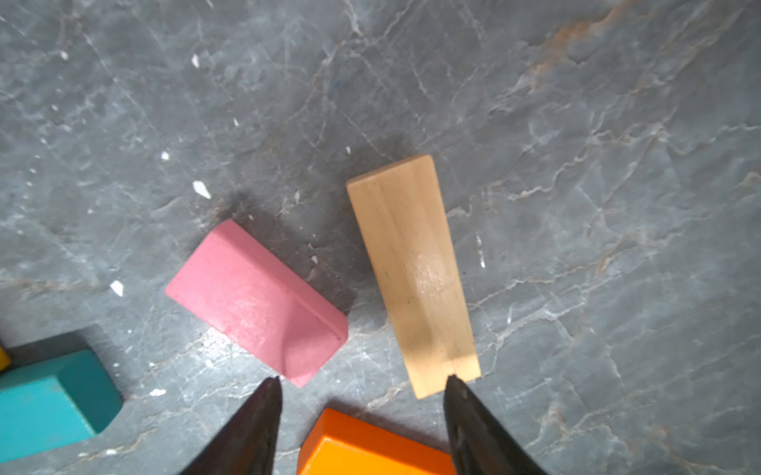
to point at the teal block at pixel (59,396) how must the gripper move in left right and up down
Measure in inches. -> left 4 inches and down 0 inches
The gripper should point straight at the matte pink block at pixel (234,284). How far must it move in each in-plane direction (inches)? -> left 2 inches and up 1 inch
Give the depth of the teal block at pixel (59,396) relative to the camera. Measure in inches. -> 4 inches
